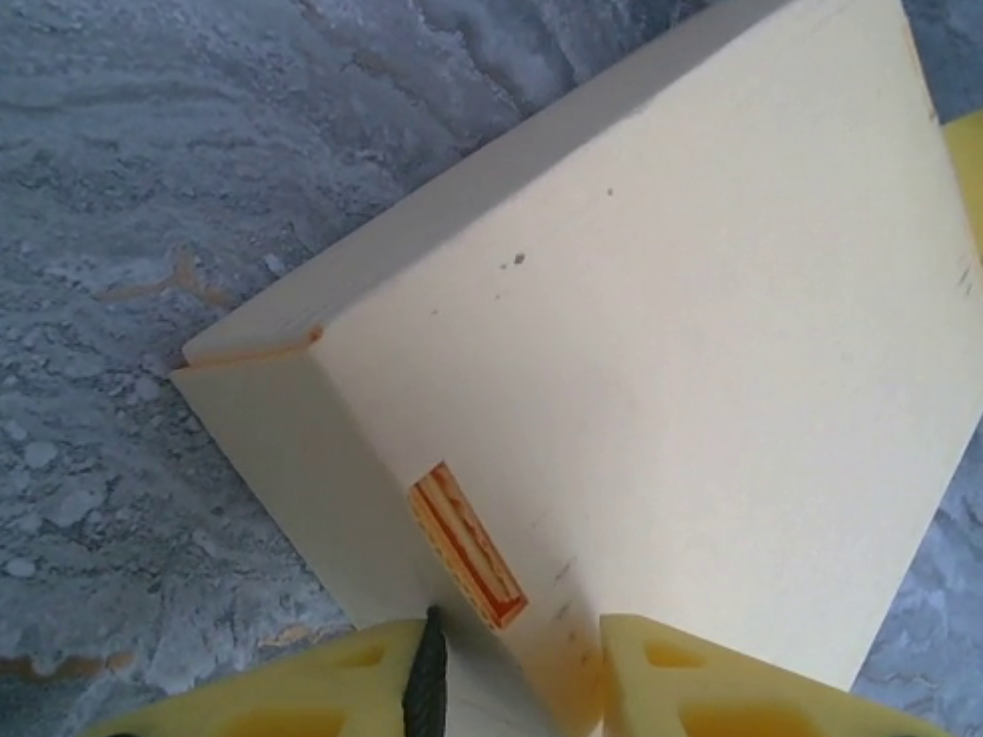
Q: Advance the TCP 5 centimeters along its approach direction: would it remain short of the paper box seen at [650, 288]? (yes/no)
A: no
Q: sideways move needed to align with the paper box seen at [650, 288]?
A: Probably 1.8 centimeters right.
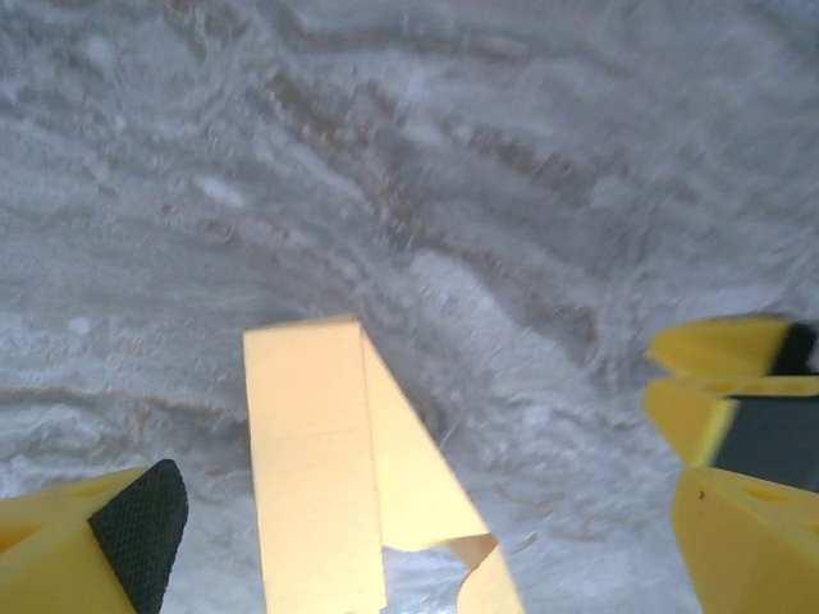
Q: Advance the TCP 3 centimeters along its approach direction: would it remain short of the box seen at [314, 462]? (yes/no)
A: yes
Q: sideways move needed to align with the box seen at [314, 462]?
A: Probably 3.7 centimeters left.
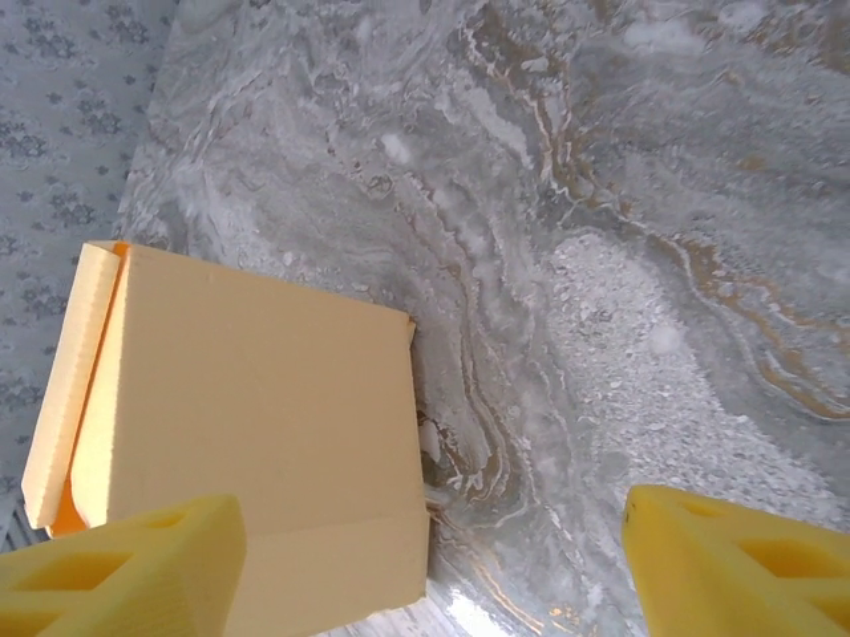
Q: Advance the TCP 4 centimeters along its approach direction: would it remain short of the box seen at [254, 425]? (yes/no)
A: yes
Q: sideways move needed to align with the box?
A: Probably 6.6 centimeters left.
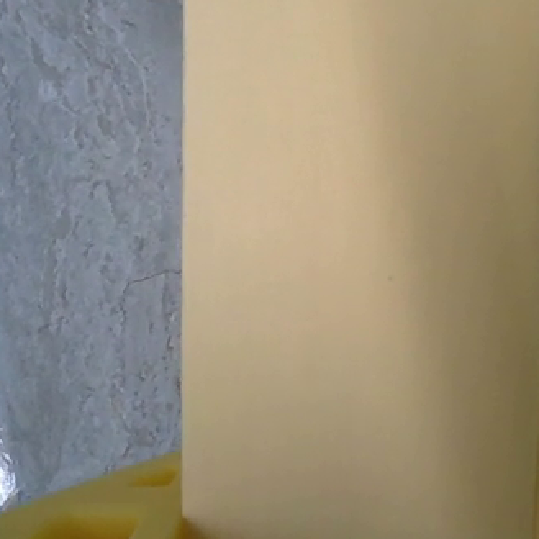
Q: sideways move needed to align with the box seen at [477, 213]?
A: Probably 1.0 centimeters right.
